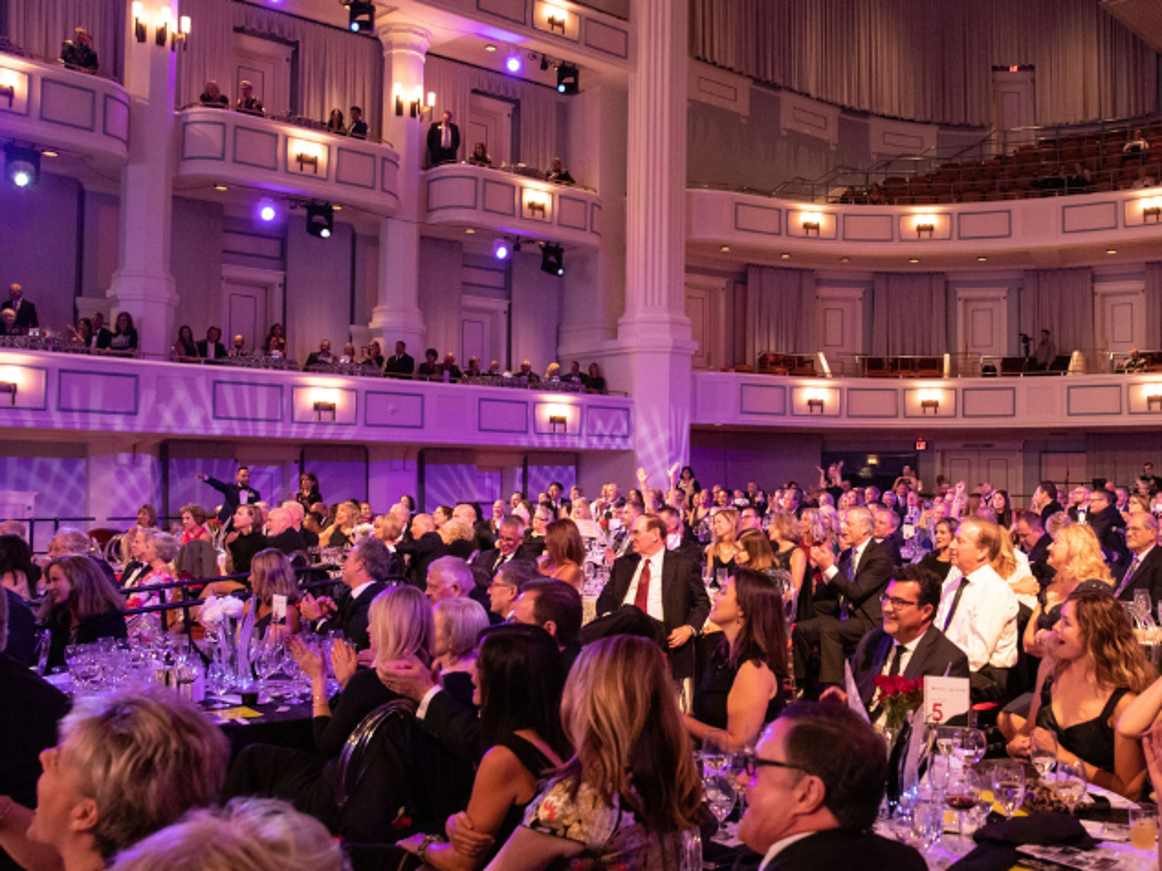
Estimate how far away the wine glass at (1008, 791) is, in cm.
286.5
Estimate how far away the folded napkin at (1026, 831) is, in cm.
275.8
